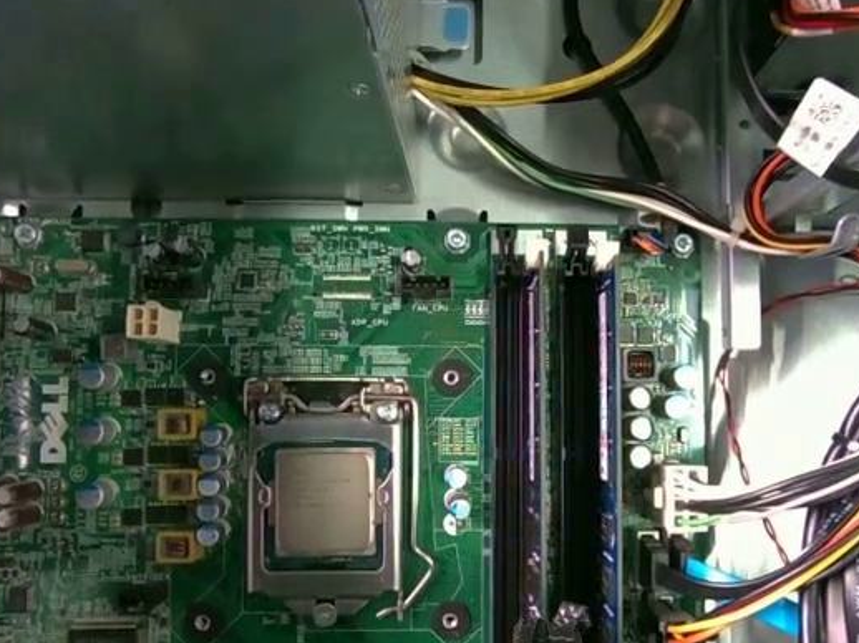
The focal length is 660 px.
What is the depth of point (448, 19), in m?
0.22
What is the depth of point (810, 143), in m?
0.15
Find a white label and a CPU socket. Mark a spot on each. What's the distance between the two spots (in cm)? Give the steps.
White label: at (831, 115), depth ≈ 13.8 cm
CPU socket: at (334, 464), depth ≈ 19.8 cm
Gap across the image ≈ 14.5 cm
Depth gap = 19.8 − 13.8 = 6.0 cm
Straight-line distance = √(gap across the image² + depth gap²) = √(14.5² + 6.0²) = 15.7 cm
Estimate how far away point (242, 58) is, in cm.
13.0
